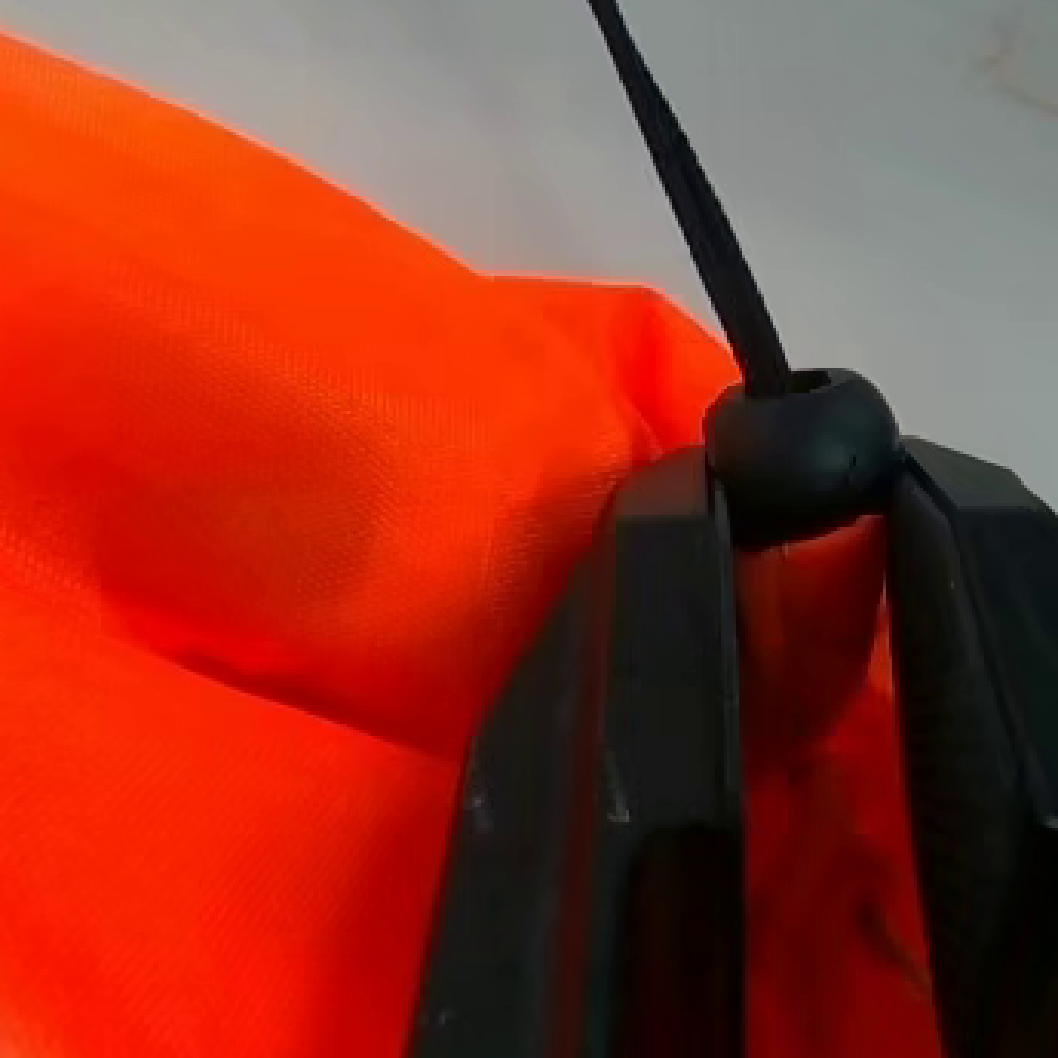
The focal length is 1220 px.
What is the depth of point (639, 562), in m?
0.08
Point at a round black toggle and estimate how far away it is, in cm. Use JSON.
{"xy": [808, 455], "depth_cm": 8.8}
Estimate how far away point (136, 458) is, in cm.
9.0
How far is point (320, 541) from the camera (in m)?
0.09
